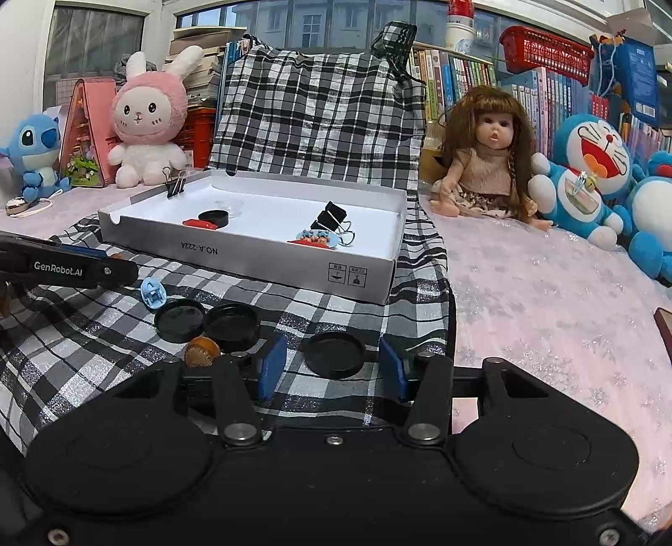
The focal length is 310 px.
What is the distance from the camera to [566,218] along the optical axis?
421 millimetres

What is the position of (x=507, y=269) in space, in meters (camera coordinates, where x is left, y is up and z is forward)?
(-0.182, -0.006, 0.293)

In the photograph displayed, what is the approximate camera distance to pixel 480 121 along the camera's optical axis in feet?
1.38

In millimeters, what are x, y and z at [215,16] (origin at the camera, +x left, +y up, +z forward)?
(392, 823, 740)

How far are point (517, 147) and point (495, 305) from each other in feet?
1.12

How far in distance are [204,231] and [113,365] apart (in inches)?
4.93

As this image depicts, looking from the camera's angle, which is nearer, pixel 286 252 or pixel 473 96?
pixel 286 252

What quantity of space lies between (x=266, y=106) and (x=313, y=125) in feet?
0.33

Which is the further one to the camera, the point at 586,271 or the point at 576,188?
the point at 576,188

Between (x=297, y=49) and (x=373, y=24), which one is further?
(x=297, y=49)

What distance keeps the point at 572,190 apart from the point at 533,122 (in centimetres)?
17.6

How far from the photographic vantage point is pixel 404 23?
44.6 cm

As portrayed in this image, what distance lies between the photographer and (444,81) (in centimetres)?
53.5

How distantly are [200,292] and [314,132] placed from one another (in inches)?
16.35

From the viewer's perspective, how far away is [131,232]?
0.823 ft

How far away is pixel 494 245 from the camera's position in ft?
1.15

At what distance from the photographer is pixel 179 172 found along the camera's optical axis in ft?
1.89

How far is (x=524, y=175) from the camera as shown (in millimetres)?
435

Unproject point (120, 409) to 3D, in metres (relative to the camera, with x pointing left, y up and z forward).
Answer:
(0.048, -0.033, 0.053)

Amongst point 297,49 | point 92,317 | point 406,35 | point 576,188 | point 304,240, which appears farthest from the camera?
point 297,49

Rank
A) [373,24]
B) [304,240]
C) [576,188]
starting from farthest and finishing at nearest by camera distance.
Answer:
1. [373,24]
2. [576,188]
3. [304,240]

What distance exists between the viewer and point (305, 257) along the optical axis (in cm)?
21.6

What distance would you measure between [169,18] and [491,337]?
1.16m
